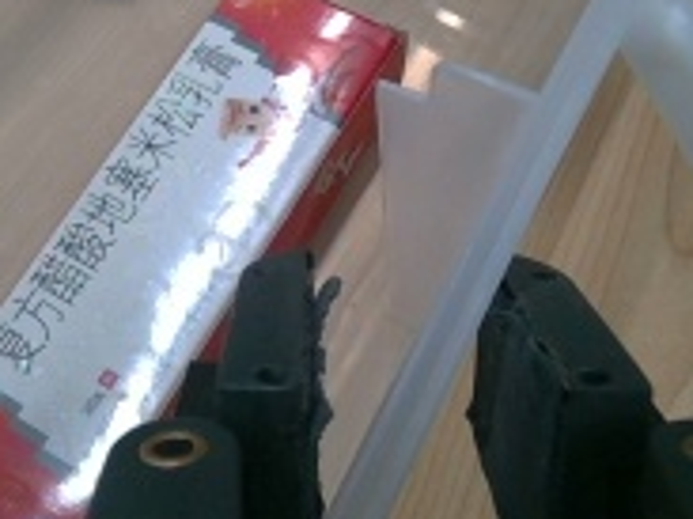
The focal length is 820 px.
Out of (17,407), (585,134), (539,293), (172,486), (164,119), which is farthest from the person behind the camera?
(585,134)

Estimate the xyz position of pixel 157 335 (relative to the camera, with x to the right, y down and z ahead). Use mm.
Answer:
(-36, 14, 152)

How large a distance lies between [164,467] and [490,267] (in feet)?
0.13

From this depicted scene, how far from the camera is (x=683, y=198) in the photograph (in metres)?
0.19

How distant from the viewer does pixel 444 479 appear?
0.17 m

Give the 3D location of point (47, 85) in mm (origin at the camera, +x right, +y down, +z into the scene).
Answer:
(-77, -45, 208)

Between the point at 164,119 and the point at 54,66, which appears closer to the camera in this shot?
the point at 164,119

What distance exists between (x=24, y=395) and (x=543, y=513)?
10.6cm

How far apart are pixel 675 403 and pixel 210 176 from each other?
0.352 feet

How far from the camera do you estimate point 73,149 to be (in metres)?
0.20

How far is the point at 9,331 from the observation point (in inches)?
6.02

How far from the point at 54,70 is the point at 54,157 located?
0.03m

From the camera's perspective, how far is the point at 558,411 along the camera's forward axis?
0.07 meters

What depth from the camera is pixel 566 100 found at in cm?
8.6

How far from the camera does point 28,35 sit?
0.704ft

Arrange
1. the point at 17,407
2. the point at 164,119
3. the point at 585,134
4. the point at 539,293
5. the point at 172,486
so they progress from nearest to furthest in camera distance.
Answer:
the point at 172,486 → the point at 539,293 → the point at 17,407 → the point at 164,119 → the point at 585,134

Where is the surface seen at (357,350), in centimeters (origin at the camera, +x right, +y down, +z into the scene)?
(0.2, 2.0, 17.9)

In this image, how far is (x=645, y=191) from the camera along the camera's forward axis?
192 millimetres

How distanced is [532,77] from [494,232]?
12.9 cm

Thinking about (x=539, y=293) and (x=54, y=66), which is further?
(x=54, y=66)

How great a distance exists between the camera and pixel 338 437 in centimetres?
17.2
